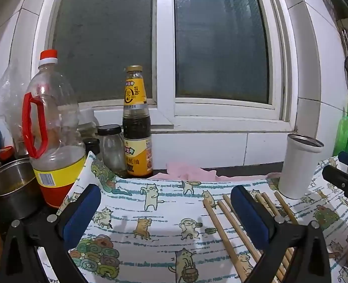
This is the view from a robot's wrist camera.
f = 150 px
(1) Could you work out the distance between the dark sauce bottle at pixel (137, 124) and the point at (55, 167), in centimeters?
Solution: Looks like 17.8 cm.
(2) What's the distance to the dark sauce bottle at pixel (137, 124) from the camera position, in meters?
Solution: Somewhere near 0.304 m.
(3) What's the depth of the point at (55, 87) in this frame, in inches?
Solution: Maybe 6.8 in.
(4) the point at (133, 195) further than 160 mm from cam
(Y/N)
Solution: Y.
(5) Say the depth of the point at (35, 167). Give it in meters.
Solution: Close to 0.167 m.
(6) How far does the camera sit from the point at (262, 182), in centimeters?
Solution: 30.2 cm.
